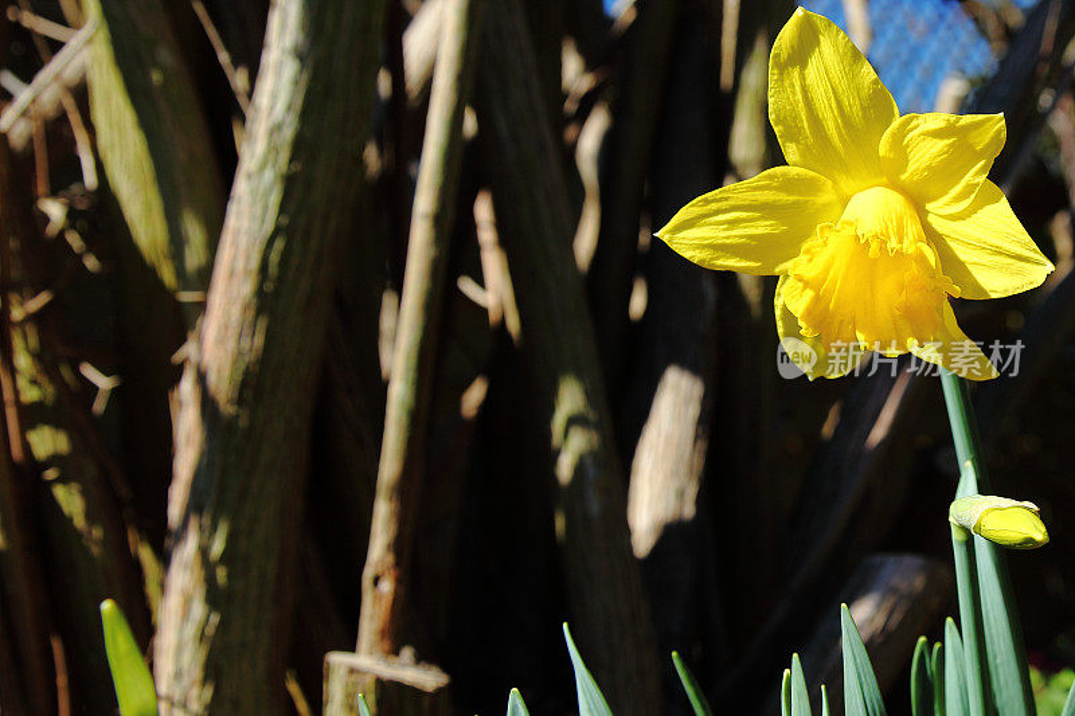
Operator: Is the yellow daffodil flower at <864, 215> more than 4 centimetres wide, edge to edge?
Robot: yes
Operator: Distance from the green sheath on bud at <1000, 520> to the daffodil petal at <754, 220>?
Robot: 9.6 centimetres
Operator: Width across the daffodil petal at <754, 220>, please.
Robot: 2.4 centimetres
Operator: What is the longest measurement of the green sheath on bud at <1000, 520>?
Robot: 2.2 centimetres
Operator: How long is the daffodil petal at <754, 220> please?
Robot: 4.4 centimetres
